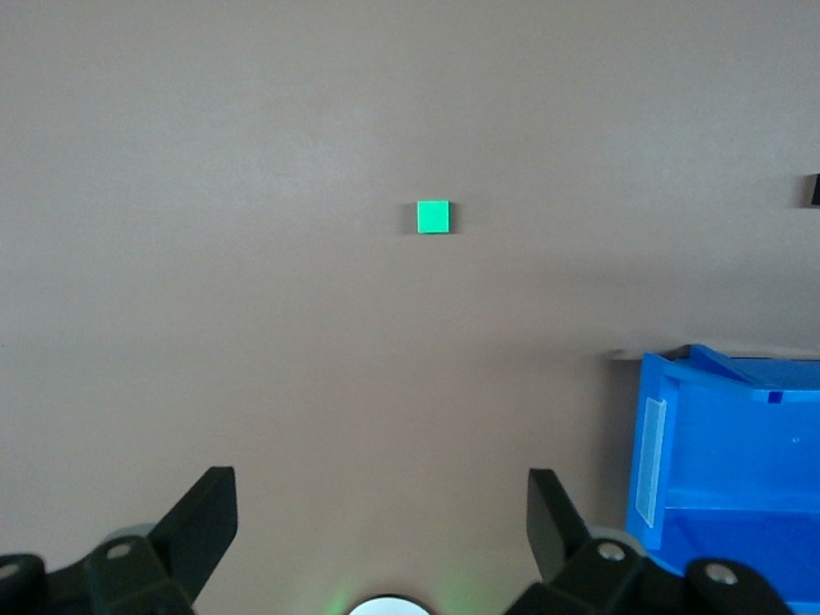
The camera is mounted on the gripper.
Q1. Find the distance between the green cube and the camera. (in cm) Roughly is fine.
A1. Approximately 56cm.

Q2. which direction should the robot hand go, and how much, to face the green cube straight on
(in cm) Roughly is fine.
A2. Right by 3cm, up by 14cm.

